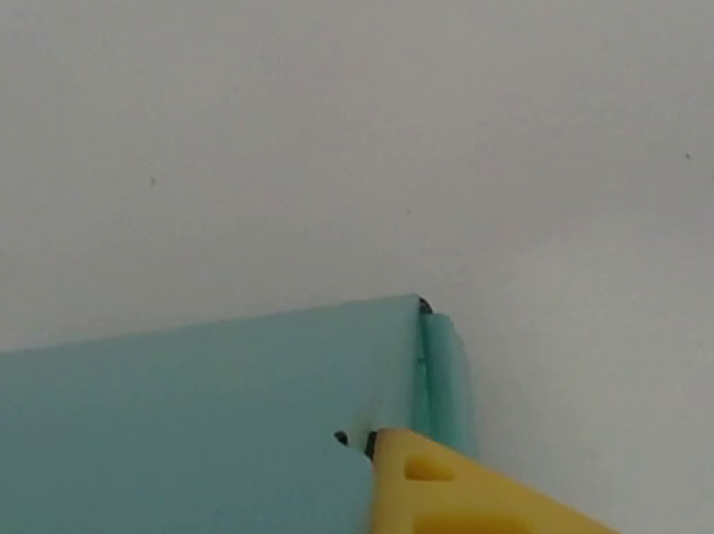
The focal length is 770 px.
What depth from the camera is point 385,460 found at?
0.284ft

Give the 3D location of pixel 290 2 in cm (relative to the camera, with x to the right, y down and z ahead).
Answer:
(-2.1, -8.3, 23.5)

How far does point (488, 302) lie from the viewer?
20.5 centimetres

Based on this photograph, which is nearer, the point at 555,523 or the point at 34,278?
the point at 555,523

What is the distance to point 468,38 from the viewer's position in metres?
0.221

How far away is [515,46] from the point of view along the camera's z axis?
0.714 ft

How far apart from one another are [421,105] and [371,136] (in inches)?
0.67

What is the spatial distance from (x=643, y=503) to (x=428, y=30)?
0.139 meters

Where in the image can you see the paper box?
[46, 507]

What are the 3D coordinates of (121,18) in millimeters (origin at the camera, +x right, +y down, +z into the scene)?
(-78, -82, 246)

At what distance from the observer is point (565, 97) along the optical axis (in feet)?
0.696

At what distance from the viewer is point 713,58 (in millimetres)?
206

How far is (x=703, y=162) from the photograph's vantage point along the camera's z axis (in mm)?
202

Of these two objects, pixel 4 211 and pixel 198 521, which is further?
pixel 4 211

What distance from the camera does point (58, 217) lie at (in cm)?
23.6

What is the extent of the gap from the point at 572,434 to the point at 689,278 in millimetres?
49

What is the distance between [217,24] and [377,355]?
116 mm

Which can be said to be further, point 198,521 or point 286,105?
point 286,105
